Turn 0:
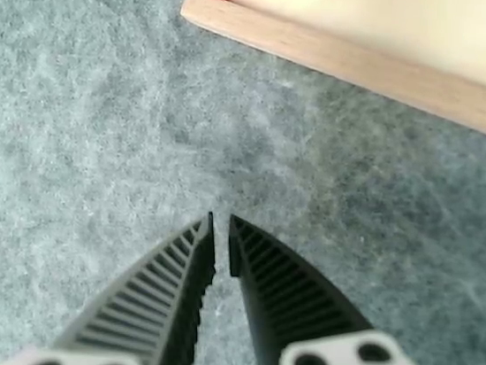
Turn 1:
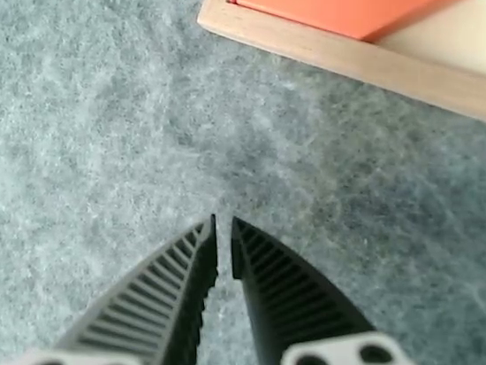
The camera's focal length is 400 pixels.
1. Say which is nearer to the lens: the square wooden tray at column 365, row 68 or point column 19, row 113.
the square wooden tray at column 365, row 68
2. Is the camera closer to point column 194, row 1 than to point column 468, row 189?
no
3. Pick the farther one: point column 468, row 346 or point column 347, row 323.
point column 468, row 346
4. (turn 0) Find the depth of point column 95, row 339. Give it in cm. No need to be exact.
8 centimeters
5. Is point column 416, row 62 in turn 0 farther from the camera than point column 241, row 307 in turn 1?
no
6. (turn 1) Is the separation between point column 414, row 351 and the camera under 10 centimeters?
no
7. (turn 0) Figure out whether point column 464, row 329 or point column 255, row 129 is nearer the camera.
point column 464, row 329
